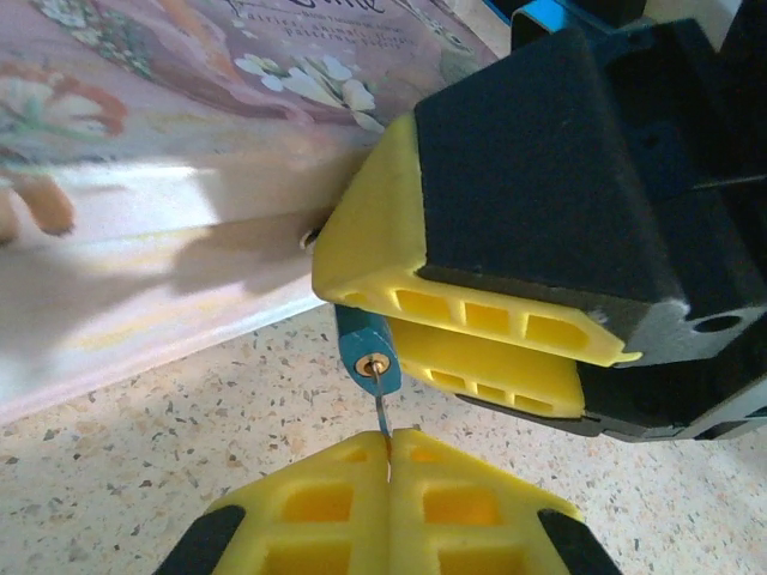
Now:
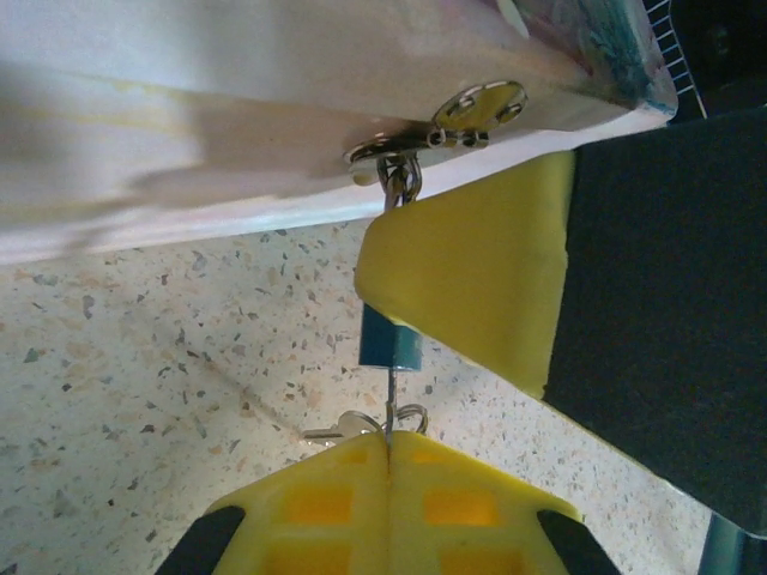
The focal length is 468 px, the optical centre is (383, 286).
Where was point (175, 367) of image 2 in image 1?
[166, 431]
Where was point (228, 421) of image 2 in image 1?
[217, 471]
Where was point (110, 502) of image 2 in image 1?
[116, 547]
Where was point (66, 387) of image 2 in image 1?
[76, 456]
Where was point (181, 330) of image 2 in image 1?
[169, 402]
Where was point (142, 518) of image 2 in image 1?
[144, 559]
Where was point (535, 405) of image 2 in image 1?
[543, 431]
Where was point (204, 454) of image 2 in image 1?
[197, 501]
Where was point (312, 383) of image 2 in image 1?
[293, 433]
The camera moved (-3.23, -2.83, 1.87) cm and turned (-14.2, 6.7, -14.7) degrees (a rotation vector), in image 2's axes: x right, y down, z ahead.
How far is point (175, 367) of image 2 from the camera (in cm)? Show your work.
Match in image 1: (166, 431)
Lens distortion: small
Without the rotation = (166, 431) rotated by (14.2, -6.7, 14.7) degrees = (87, 249)
Parallax in y = 249 - 367 = -118 px
Pixels from centre = 249 - 286 = -37 px
Depth = (focal length · move down - pixels from centre · move ahead) / parallax = (468 · (-2.83) - (-37) · 1.87) / (-118) = (-1324.44 - (-69.19)) / (-118) = -1255.25 / (-118) = 10.6 cm
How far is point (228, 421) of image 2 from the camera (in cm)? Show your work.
Match in image 1: (217, 471)
Lens distortion: small
Without the rotation = (217, 471) rotated by (14.2, -6.7, 14.7) degrees = (136, 300)
Parallax in y = 300 - 421 = -121 px
Pixels from centre = 300 - 286 = 14 px
Depth = (focal length · move down - pixels from centre · move ahead) / parallax = (468 · (-2.83) - 14 · 1.87) / (-121) = (-1324.44 - 26.18) / (-121) = -1350.62 / (-121) = 11.2 cm
